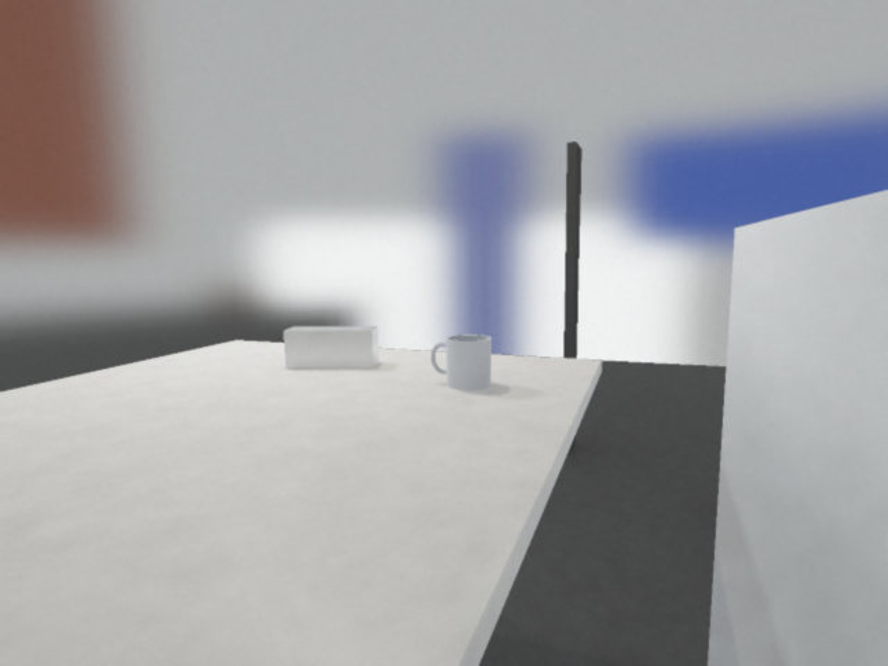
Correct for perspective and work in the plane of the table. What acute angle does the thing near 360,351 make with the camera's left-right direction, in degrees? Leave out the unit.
4
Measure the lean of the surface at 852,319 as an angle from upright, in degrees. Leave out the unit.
0
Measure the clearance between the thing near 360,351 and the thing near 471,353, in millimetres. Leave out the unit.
199
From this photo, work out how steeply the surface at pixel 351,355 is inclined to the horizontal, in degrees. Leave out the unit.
90
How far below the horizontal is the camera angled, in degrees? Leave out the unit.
8
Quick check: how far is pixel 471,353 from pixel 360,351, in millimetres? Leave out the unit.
331
